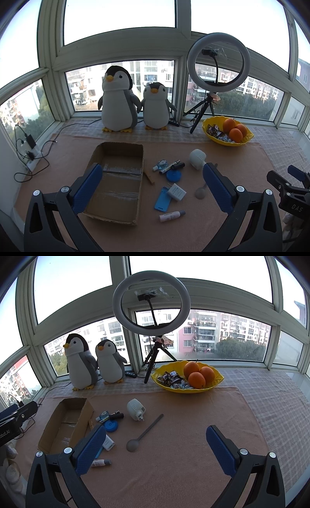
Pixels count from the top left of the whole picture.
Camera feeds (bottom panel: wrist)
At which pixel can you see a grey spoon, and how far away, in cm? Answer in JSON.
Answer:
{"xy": [132, 445], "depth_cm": 31.6}

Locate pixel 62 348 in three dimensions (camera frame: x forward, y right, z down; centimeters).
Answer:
(56.2, -60.2, -27.5)

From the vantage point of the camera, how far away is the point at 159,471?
0.25m

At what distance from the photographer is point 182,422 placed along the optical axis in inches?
14.27

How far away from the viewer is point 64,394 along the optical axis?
1.793 feet

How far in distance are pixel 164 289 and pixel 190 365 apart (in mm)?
344

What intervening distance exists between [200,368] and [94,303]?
56.7 cm

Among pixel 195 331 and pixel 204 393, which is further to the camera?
pixel 195 331

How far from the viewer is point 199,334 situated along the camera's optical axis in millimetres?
532

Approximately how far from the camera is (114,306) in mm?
303

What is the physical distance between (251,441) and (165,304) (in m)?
0.59

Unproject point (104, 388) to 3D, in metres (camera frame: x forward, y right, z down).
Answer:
(0.550, -0.251, -0.010)

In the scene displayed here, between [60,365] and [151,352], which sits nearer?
[151,352]

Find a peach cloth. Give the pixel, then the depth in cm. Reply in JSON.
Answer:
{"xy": [174, 460], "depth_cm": 27.3}

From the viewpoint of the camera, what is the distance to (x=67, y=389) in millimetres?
589

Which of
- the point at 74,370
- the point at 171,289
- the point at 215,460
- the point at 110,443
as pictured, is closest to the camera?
the point at 215,460

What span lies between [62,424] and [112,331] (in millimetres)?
494

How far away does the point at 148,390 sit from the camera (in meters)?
0.51

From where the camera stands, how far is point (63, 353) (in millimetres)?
588
